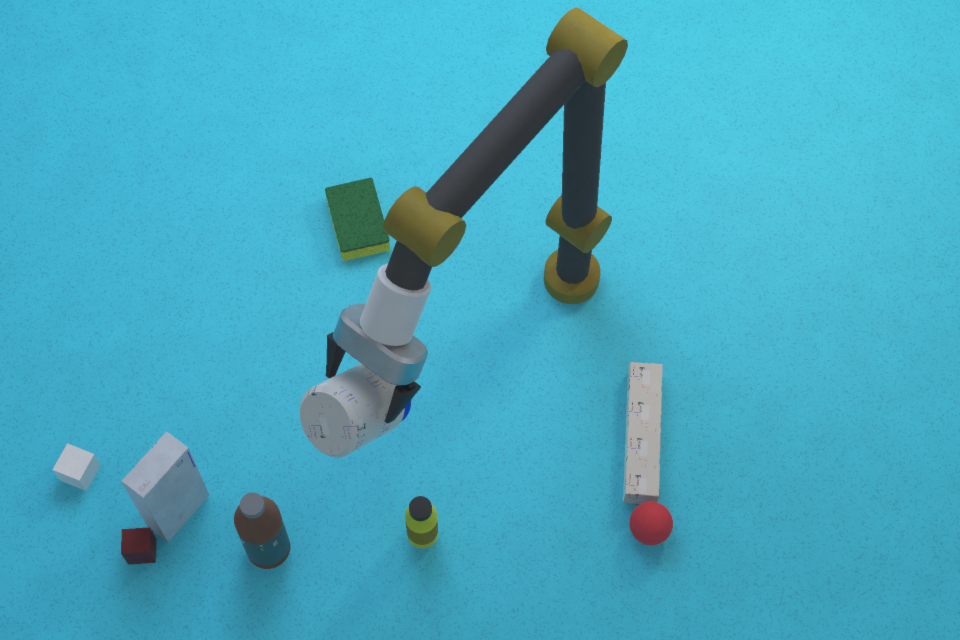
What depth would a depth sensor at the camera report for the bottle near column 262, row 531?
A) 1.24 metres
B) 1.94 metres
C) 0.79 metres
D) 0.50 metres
B
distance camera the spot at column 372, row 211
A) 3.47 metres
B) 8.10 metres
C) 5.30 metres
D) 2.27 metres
D
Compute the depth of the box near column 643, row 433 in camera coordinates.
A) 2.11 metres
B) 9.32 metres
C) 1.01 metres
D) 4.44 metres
A
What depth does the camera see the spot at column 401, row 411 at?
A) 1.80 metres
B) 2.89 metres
A
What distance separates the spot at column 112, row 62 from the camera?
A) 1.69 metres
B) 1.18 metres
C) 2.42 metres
C
